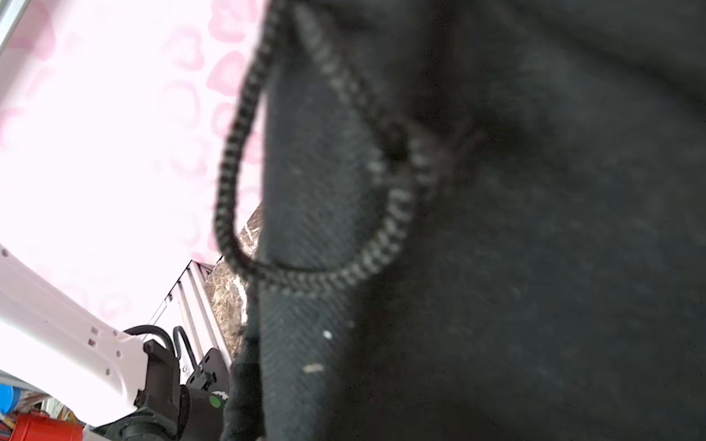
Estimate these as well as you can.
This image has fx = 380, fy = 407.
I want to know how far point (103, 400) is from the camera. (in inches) 11.0 inches
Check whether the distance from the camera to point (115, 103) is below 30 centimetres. No
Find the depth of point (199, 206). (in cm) 62.6 centimetres
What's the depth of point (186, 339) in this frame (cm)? 50.8 centimetres
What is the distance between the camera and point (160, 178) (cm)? 57.3 centimetres
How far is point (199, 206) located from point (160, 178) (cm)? 8.2 centimetres
